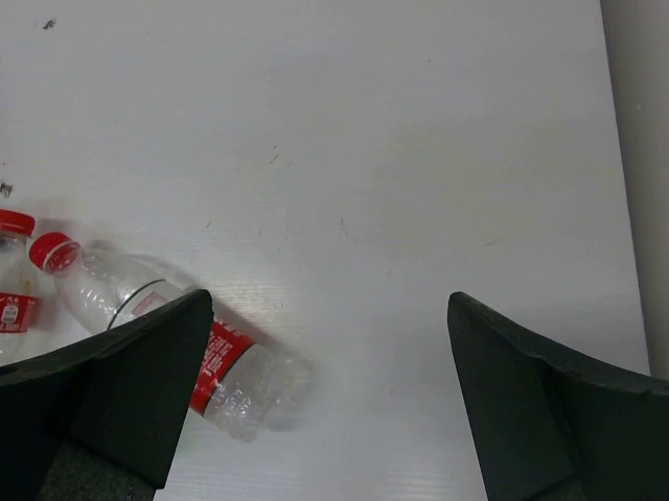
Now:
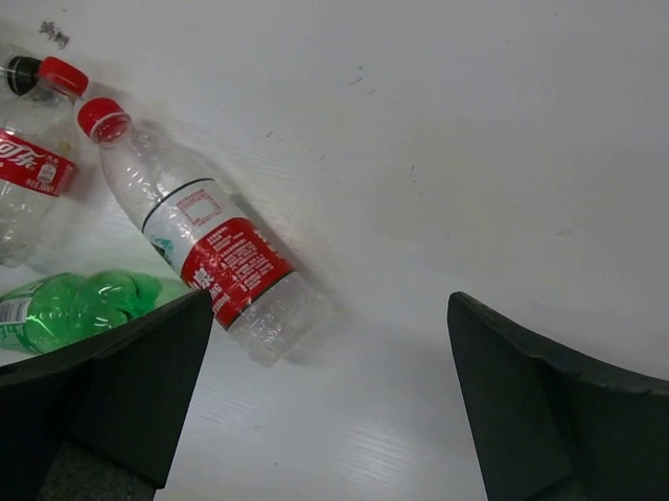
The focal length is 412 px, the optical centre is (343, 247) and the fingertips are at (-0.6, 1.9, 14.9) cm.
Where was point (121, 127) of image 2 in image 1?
[70, 255]
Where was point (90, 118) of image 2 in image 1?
[40, 253]
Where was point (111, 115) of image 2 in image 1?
[59, 246]
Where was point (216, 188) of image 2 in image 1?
[168, 286]
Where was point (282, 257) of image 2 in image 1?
[241, 333]
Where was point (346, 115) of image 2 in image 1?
[272, 190]
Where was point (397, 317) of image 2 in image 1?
[365, 360]
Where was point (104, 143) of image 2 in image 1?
[57, 273]
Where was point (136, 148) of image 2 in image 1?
[89, 269]
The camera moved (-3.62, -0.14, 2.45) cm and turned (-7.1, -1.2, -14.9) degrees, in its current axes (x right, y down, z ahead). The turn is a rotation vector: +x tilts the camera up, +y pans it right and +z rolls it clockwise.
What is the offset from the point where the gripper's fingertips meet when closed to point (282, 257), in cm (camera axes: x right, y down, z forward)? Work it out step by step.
Same point in image 1: (241, 333)
Lens distortion: small
Corrected for the turn = (241, 333) rotated by (7.1, 1.2, 14.9) degrees = (240, 254)
Disparity in x = 240 - 282 = -42 px
Pixels from centre = 240 - 343 = -103 px
Depth = (focal length * move right - pixels from centre * move ahead) / disparity = (412 * (-3.62) - (-103) * 2.45) / (-42) = (-1491.44 - (-252.35)) / (-42) = -1239.09 / (-42) = 29.5 cm
Right of the camera = (x - centre x) * depth / focal length = (282 - 343) * 29.5 / 412 = -4.4 cm
Down from the camera = (y - centre y) * depth / focal length = (257 - 247) * 29.5 / 412 = 0.7 cm
From the fingertips = (right, down, depth) - fingertips = (-4.4, 0.7, 29.5) - (-0.6, 1.9, 14.9) = (-3.8, -1.2, 14.6) cm
Is that point where the fingertips would close? no
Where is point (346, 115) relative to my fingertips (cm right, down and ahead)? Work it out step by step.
Same point in image 1: (272, 190)
Lens distortion: small
Corrected for the turn = (272, 190) rotated by (7.1, 1.2, 14.9) degrees = (303, 122)
Disparity in x = 303 - 346 = -43 px
Pixels from centre = 303 - 343 = -40 px
Depth = (focal length * move right - pixels from centre * move ahead) / disparity = (412 * (-3.62) - (-40) * 2.45) / (-43) = (-1491.44 - (-98)) / (-43) = -1393.44 / (-43) = 32.4 cm
Right of the camera = (x - centre x) * depth / focal length = (346 - 343) * 32.4 / 412 = 0.2 cm
Down from the camera = (y - centre y) * depth / focal length = (115 - 247) * 32.4 / 412 = -10.4 cm
From the fingertips = (right, down, depth) - fingertips = (0.2, -10.4, 32.4) - (-0.6, 1.9, 14.9) = (0.8, -12.3, 17.5) cm
Is that point where the fingertips would close? no
